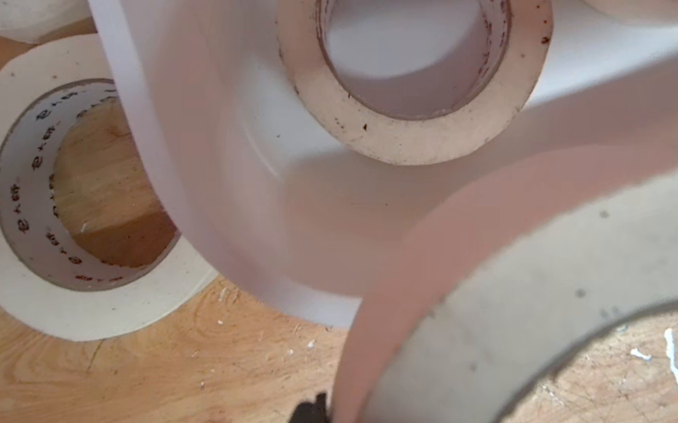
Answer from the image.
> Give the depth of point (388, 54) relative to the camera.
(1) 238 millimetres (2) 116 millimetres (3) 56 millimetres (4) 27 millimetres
1
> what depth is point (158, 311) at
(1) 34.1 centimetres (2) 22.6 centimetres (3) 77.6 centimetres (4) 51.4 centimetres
2
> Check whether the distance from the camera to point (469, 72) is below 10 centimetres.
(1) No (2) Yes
1
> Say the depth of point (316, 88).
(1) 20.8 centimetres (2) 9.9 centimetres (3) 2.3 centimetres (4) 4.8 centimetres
1
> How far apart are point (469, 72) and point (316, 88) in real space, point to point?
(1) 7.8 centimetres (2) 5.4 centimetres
1
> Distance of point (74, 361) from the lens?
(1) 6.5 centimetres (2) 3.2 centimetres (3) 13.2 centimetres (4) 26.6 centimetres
4
